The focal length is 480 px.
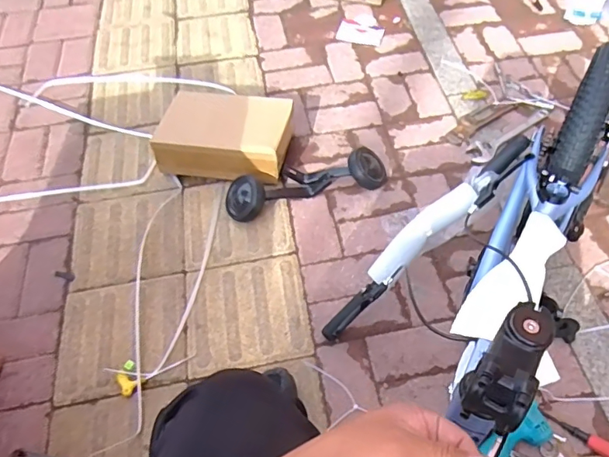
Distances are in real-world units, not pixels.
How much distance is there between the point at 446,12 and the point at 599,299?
113.7cm

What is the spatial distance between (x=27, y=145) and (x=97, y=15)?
2.198 feet

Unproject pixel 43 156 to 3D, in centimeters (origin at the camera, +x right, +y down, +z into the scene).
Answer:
(-71.0, -19.3, 140.6)

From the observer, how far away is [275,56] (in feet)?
5.144

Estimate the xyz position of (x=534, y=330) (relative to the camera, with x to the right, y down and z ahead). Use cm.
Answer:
(17.2, 7.6, 34.1)

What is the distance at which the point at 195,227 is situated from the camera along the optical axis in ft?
3.872

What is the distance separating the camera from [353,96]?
1424mm

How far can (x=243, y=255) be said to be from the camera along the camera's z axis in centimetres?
111.1

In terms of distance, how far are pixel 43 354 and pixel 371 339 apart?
0.662m

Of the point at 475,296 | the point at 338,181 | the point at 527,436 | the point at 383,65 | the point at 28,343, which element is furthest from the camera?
the point at 383,65

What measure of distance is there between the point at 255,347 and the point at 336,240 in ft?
1.017

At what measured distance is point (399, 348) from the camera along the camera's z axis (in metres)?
0.933

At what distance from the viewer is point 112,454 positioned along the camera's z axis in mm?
865

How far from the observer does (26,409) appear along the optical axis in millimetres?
939

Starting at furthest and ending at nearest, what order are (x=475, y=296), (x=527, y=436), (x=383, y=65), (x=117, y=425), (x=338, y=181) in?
(x=383, y=65)
(x=338, y=181)
(x=117, y=425)
(x=527, y=436)
(x=475, y=296)

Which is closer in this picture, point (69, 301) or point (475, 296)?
point (475, 296)

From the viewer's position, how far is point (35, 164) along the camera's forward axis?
139.4cm

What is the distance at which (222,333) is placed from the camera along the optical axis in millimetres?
989

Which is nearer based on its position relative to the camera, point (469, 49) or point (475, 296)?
point (475, 296)

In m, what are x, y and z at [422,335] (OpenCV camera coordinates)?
(0.239, 0.217, 0.939)

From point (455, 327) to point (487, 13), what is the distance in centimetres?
145.3

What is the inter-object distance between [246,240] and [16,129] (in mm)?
815

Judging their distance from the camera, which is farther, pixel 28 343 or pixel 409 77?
pixel 409 77
